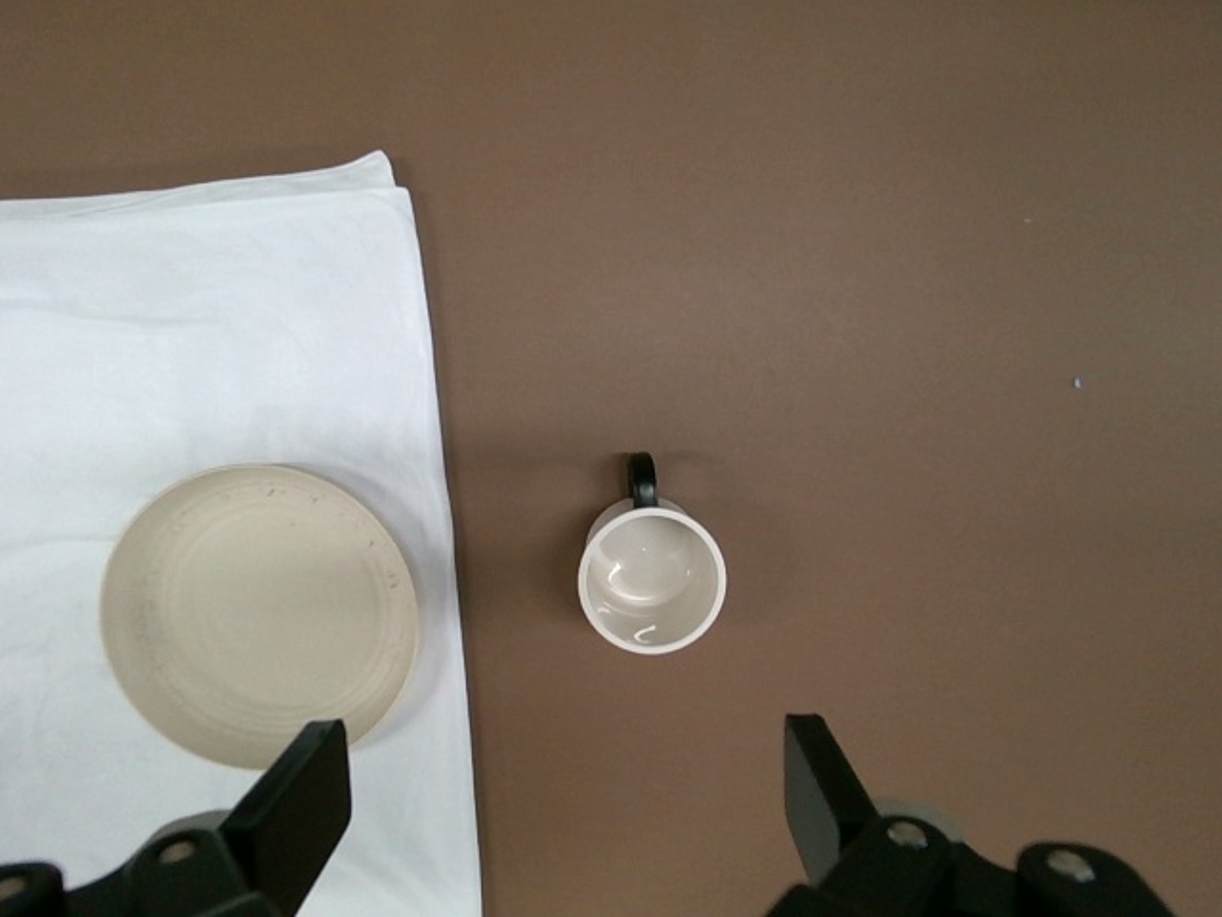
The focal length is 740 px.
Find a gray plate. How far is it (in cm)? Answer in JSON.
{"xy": [260, 616], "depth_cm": 54.4}
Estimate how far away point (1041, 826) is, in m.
0.587
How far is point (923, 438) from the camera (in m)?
0.552
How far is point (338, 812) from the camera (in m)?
0.142
